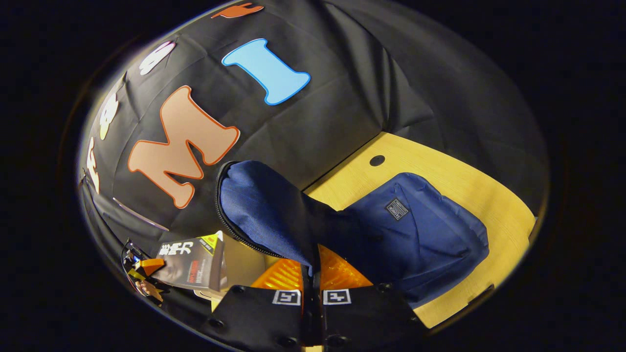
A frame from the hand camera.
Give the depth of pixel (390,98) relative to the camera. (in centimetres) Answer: 43.6
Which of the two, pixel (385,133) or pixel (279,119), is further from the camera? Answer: pixel (385,133)
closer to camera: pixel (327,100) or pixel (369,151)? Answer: pixel (327,100)
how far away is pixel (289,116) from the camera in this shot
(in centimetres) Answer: 40.3
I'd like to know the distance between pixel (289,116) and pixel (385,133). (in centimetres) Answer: 36.8
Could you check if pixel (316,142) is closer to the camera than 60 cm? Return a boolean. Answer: true
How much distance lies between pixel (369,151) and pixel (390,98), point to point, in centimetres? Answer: 24.3
